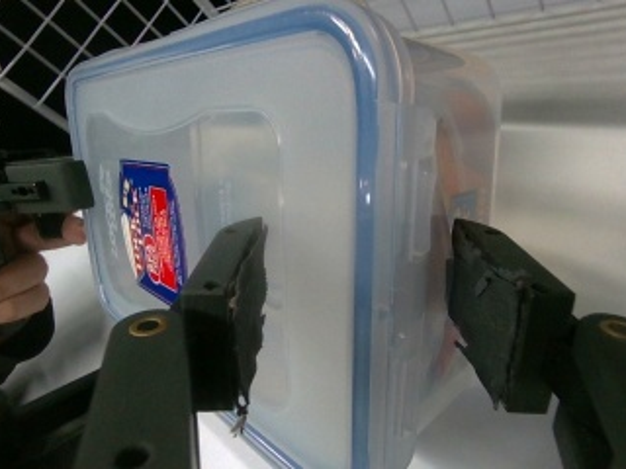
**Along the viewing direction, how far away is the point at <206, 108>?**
It's about 112 millimeters away.

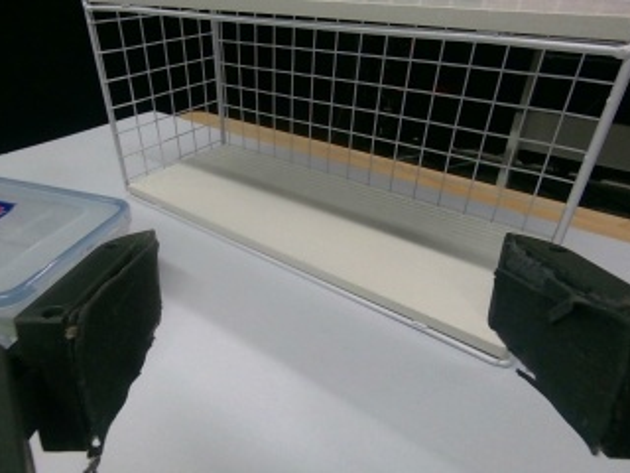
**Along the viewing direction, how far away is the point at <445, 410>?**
It's about 252 millimeters away.

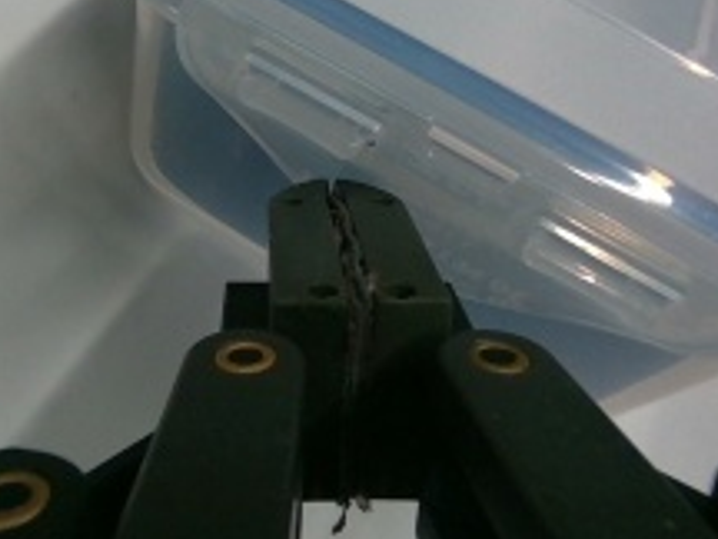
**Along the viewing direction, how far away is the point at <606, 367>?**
It's about 134 millimeters away.

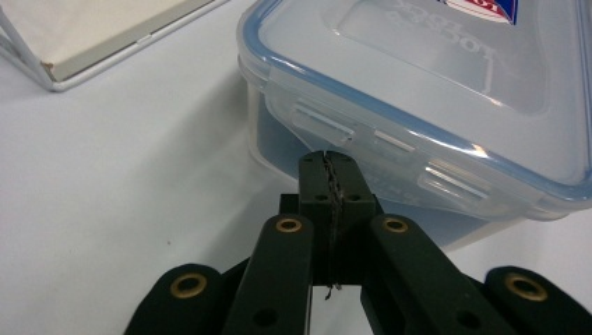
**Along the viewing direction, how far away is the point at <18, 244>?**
It's about 116 millimeters away.

